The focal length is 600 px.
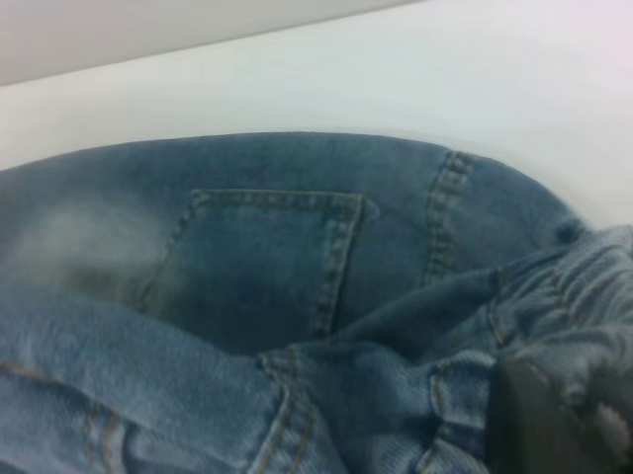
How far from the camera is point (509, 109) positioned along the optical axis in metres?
0.281

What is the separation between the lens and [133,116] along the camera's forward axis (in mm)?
445

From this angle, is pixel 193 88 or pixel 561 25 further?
pixel 193 88

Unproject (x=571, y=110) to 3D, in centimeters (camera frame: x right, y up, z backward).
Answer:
(11.3, 5.8, -26.5)

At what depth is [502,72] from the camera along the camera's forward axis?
0.288 meters

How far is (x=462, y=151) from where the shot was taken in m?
0.288

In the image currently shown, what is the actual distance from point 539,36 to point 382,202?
0.346 feet

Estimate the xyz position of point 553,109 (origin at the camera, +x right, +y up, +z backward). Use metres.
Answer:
(0.107, 0.060, -0.270)

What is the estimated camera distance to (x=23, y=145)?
517 mm

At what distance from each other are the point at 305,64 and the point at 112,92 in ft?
0.604

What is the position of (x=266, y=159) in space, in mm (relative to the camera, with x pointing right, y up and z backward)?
(-25, 47, -334)

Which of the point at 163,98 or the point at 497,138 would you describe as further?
the point at 163,98

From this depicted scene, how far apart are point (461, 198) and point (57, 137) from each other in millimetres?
358

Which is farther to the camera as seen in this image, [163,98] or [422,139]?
[163,98]

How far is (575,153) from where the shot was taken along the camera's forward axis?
0.259 m

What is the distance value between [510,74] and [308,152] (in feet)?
0.353

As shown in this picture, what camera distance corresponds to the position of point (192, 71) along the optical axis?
0.422m

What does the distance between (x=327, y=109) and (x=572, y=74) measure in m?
0.130

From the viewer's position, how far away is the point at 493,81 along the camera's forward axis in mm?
290

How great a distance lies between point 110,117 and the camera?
46.1 centimetres
